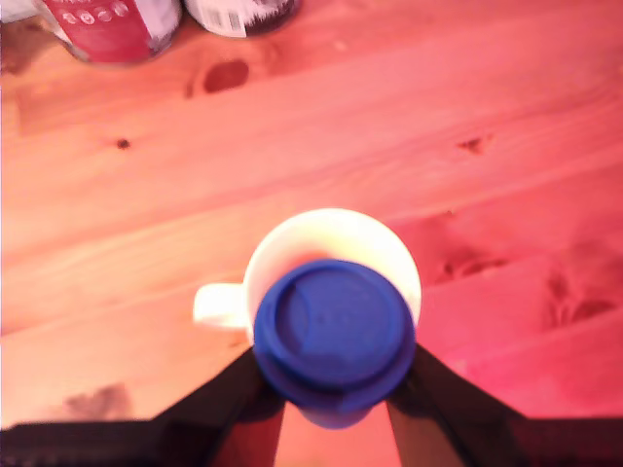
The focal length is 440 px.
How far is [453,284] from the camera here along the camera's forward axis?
275mm

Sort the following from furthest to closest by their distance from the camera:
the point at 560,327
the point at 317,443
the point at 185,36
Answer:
the point at 185,36
the point at 560,327
the point at 317,443

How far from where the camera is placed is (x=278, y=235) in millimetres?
205

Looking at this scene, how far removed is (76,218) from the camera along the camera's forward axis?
0.948 feet

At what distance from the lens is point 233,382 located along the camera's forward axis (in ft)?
0.30

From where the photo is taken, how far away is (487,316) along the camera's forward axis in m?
0.27

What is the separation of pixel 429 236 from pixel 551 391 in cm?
11.3

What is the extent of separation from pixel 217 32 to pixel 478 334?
0.934 feet

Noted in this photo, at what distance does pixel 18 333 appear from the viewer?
264 millimetres

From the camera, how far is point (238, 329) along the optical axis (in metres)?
0.27

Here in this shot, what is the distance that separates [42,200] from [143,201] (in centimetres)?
6.7

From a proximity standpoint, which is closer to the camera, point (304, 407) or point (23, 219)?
point (304, 407)

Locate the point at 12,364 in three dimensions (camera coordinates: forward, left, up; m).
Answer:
(0.258, 0.177, -0.075)

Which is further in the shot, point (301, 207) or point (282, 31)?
point (282, 31)

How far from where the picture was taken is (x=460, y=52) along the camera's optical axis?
13.29 inches

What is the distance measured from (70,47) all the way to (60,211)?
0.401 feet

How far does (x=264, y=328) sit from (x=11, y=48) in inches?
14.61

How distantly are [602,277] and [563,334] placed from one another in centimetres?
4.7

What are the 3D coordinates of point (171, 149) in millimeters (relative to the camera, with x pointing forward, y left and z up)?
(307, 99, 61)

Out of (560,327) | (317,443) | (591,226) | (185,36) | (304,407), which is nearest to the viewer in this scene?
(304,407)

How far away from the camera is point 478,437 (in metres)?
0.06

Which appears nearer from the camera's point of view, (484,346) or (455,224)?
(484,346)

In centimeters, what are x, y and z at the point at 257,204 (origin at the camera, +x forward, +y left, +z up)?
(29.3, 3.8, 2.2)
